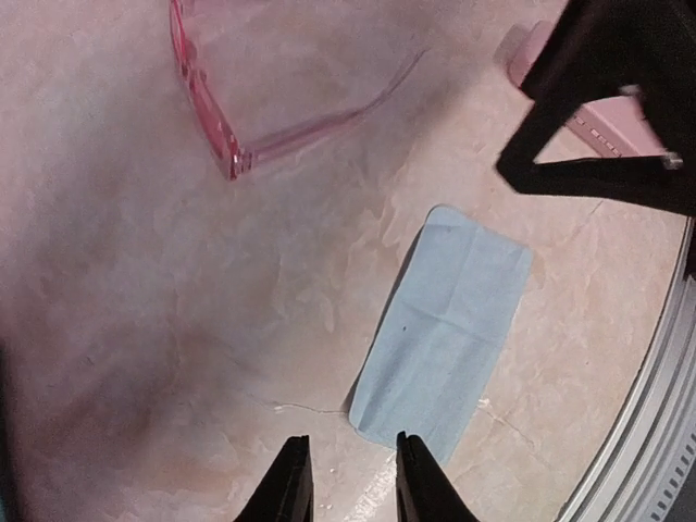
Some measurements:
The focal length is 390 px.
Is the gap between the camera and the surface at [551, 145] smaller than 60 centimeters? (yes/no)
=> Yes.
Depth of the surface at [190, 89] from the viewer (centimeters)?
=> The camera is 21.9 centimeters from the surface at [190, 89].
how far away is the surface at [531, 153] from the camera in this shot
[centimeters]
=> It's roughly 11.1 centimeters from the lens.
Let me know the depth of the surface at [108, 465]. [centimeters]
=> It's 17.1 centimeters away.
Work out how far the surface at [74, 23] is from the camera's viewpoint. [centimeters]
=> Roughly 22.0 centimeters.
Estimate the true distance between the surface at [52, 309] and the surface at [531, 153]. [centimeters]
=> About 25.7 centimeters, straight-line.
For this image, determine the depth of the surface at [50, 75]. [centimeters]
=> That's 21.0 centimeters.
